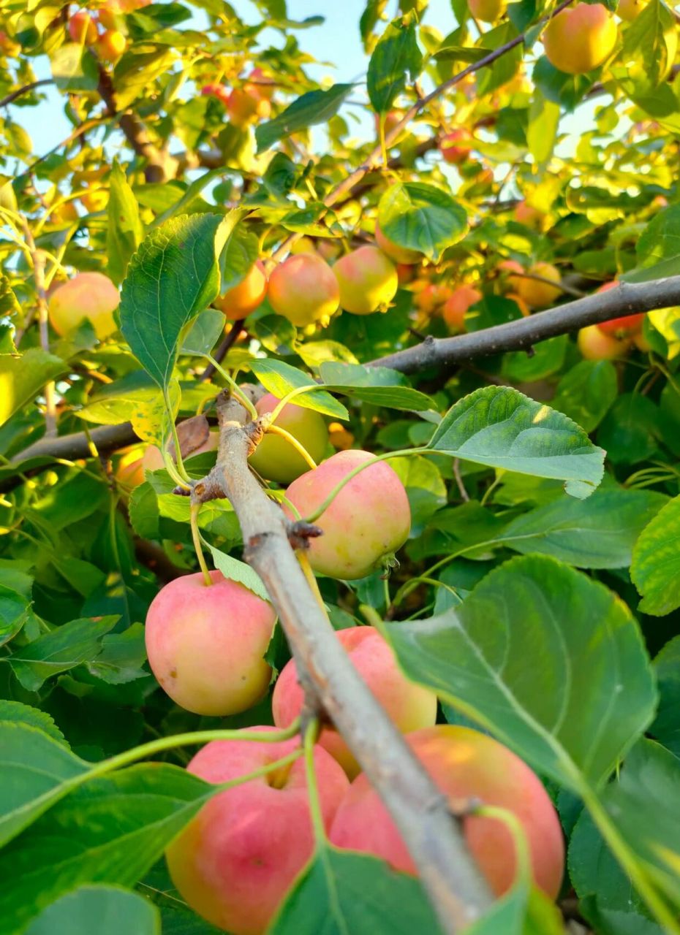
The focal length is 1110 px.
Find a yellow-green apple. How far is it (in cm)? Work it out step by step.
Pixel: (461, 784)
Opposite edges: (347, 794), (558, 822)
Size in pixels = sqrt((558 - 347)**2 + (822 - 794)**2) = 213 px
Physical size ~ 3.9 cm
Depth = focal length * physical size / size in pixels = 1110 * 3.9 / 213 = 20.3 cm
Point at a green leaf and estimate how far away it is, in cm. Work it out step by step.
Pixel: (539, 667)
Opposite edges: (395, 624), (646, 724)
Size in pixels = sqrt((646 - 395)**2 + (724 - 624)**2) = 270 px
Physical size ~ 5.0 cm
Depth = focal length * physical size / size in pixels = 1110 * 5.0 / 270 = 20.6 cm
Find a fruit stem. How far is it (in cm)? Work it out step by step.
Pixel: (186, 741)
Opposite edges: (76, 778), (298, 724)
Size in pixels = sqrt((298 - 76)**2 + (778 - 724)**2) = 228 px
Physical size ~ 4.4 cm
Depth = focal length * physical size / size in pixels = 1110 * 4.4 / 228 = 21.4 cm
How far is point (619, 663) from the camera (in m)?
0.201
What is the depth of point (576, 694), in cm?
20.2
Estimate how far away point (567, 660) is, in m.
0.207
